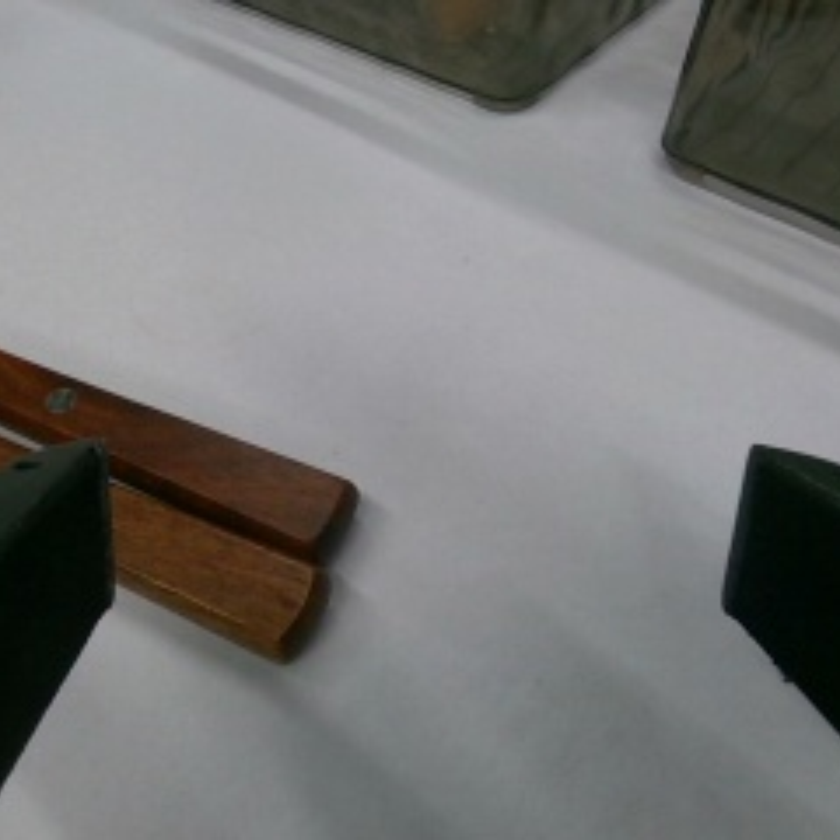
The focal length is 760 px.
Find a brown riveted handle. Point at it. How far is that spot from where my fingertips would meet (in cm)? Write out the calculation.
Where the fingertips would meet: pixel (402, 464), depth ~ 11.2 cm
Brown riveted handle: pixel (232, 481), depth ~ 13.3 cm
Ahead = object depth - fingertip depth = 13.3 - 11.2 = 2.1 cm
Right of the fingertips ~ -2.8 cm
Down from the fingertips ~ 0.4 cm
Straight-line distance = sqrt(ahead**2 + right**2 + down**2) = sqrt(2.1**2 + (-2.8)**2 + 0.4**2) = 3.5 cm
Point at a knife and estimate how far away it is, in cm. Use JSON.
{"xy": [225, 582], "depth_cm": 12.1}
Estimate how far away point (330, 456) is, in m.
0.145
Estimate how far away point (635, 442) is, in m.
0.141
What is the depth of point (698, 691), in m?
0.114
